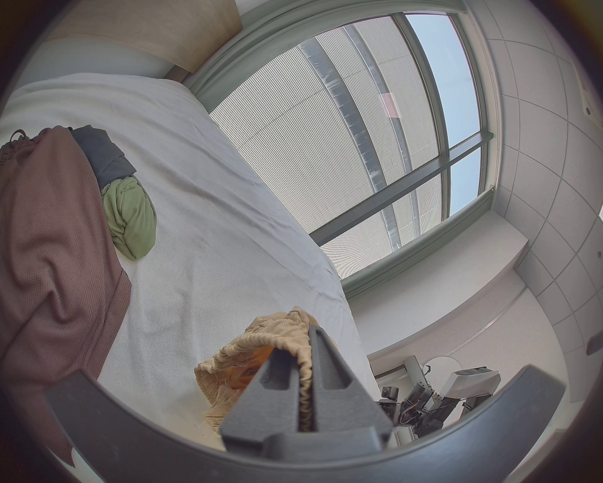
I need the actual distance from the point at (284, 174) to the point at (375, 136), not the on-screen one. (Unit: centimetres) 81.5cm
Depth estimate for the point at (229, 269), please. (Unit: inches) 14.4in
